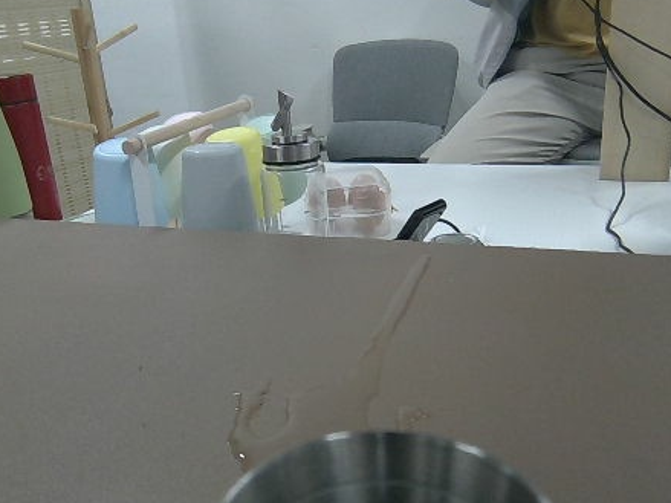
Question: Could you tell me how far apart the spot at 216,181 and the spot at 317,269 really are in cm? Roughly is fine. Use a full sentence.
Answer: The direct distance between the spot at 216,181 and the spot at 317,269 works out to 19 cm.

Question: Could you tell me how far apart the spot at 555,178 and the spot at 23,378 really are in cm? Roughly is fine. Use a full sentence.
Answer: The direct distance between the spot at 555,178 and the spot at 23,378 works out to 90 cm.

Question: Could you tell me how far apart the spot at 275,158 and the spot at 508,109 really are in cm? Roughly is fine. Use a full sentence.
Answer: The direct distance between the spot at 275,158 and the spot at 508,109 works out to 83 cm.

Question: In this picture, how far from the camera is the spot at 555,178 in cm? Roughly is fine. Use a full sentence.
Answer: From the look of it, the spot at 555,178 is 110 cm from the camera.

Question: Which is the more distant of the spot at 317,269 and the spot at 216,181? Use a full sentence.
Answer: From the camera's viewpoint, the farther of the spot at 317,269 and the spot at 216,181 is the spot at 216,181.

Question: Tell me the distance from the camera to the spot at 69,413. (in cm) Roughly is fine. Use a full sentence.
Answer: The picture puts the spot at 69,413 at a depth of 34 cm.

